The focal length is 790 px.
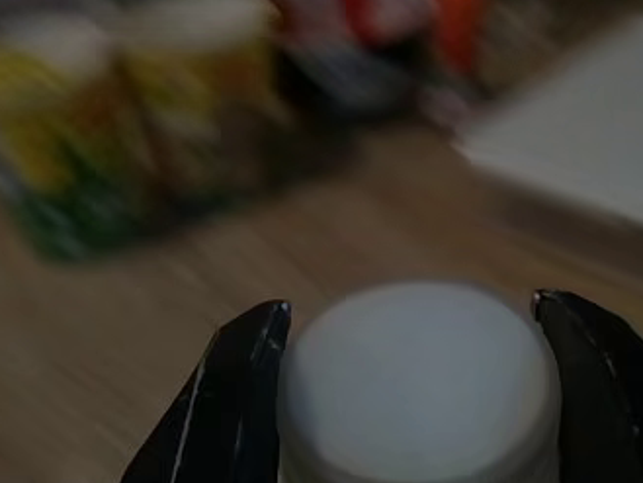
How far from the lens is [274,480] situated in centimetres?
9.1

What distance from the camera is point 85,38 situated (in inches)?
15.14

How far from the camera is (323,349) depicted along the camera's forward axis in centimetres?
10.2

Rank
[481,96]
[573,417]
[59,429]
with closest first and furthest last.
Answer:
1. [573,417]
2. [59,429]
3. [481,96]

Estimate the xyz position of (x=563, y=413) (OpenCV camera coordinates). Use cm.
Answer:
(2.9, 2.0, 9.5)

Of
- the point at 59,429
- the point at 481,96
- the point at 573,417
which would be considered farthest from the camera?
the point at 481,96

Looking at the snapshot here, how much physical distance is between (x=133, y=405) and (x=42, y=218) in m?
0.112

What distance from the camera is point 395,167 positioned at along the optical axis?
17.59 inches

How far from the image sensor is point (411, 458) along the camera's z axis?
0.089 m

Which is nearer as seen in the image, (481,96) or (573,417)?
(573,417)

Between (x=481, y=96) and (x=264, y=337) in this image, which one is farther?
(x=481, y=96)

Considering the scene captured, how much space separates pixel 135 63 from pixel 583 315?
309mm

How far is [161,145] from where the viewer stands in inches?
15.60

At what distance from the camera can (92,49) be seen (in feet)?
1.214

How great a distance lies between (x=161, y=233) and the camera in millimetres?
421

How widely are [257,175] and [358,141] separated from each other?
0.276 feet

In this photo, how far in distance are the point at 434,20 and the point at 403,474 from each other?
1.285 feet

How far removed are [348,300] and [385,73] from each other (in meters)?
0.367

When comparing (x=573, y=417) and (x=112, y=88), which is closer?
(x=573, y=417)

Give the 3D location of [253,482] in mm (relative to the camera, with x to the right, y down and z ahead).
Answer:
(-7, 24, 81)

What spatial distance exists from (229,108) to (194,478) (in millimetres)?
325

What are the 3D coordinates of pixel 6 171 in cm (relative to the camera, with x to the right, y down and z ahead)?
(-14.0, -3.2, 35.7)

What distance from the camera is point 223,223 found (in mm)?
421
